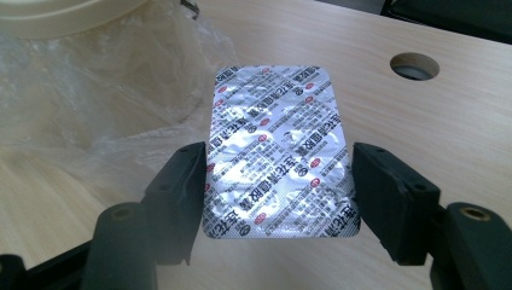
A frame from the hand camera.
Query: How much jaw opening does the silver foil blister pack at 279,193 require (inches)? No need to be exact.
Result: 2 inches
